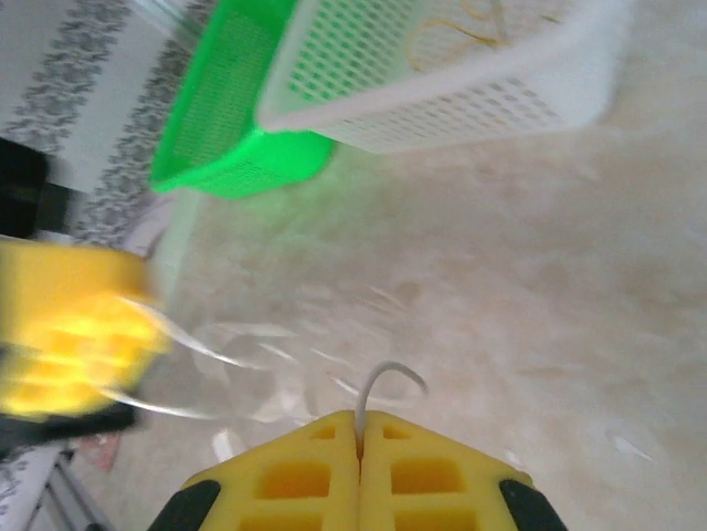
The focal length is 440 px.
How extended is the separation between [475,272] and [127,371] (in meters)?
0.205

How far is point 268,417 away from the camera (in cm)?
36.1

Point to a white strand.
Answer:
(361, 408)

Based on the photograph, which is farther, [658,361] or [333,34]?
[333,34]

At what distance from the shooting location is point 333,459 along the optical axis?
70 mm

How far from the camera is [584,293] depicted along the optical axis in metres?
0.228

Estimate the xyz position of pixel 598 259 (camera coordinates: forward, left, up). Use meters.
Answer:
(0.230, -0.130, 0.006)

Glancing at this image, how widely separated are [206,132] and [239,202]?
109mm

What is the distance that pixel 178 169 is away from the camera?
0.533 meters

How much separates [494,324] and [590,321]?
5.2cm

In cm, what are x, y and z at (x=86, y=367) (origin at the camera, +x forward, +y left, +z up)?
(14.1, 8.7, -3.2)

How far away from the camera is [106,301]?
0.421 ft

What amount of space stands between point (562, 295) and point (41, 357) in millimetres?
233

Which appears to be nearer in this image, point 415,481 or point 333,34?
point 415,481

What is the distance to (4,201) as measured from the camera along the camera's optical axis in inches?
7.17

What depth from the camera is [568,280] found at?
23.6 cm

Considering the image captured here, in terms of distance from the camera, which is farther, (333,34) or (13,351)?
(333,34)

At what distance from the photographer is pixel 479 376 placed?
0.822 feet
